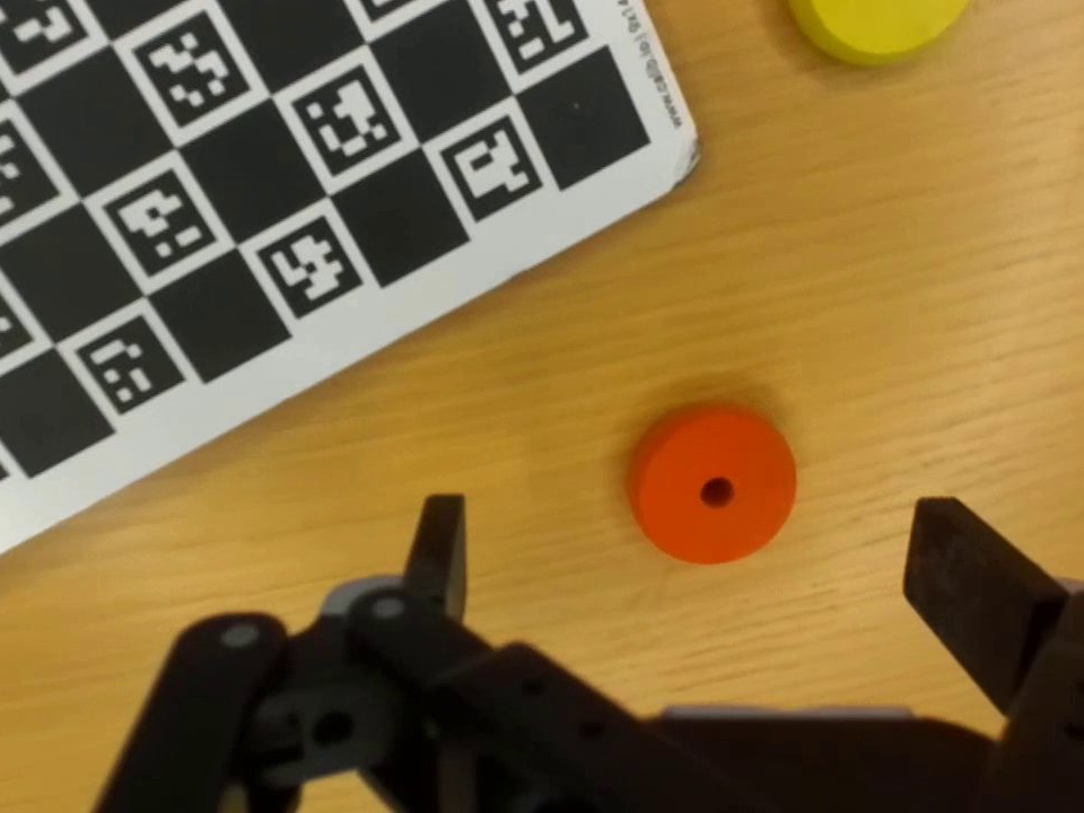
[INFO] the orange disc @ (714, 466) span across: 1.5 inches
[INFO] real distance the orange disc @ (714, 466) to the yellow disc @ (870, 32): 3.6 inches
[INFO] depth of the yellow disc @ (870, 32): 6.1 inches
